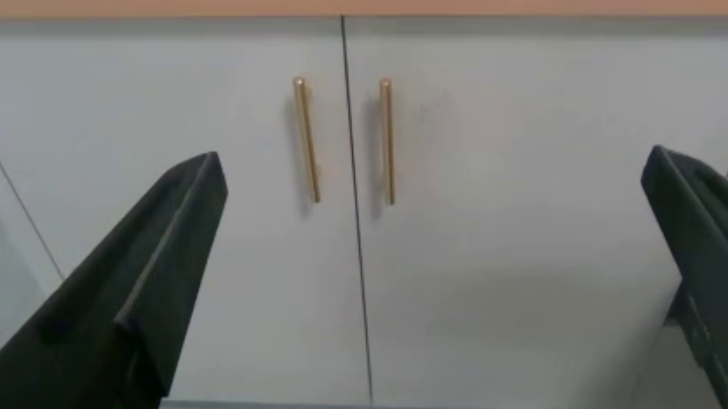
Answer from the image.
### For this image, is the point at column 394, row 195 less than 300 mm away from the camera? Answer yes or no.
No.

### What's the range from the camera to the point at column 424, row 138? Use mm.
Around 546 mm.

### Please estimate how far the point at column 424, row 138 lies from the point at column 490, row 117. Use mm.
Around 66 mm.

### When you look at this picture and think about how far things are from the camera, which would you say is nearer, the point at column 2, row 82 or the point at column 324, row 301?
The point at column 2, row 82.

